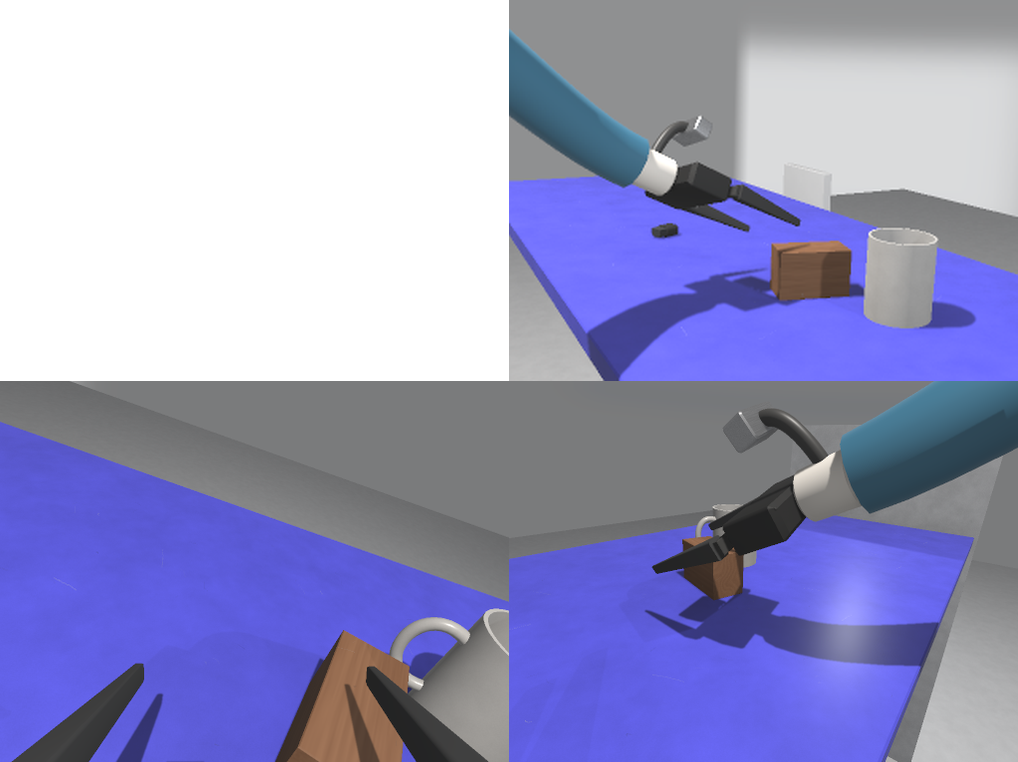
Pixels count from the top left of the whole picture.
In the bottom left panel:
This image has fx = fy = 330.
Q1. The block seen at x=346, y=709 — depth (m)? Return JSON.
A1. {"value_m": 0.175}

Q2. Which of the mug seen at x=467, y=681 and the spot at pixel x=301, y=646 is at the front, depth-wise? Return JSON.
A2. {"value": "mug seen at x=467, y=681"}

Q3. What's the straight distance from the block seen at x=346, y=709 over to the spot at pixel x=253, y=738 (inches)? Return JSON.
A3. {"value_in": 2.9}

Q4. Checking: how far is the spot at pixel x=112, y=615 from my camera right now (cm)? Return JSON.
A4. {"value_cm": 26.3}

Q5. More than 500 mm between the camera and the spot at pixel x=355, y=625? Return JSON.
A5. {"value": false}

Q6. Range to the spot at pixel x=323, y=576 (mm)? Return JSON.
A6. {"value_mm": 407}

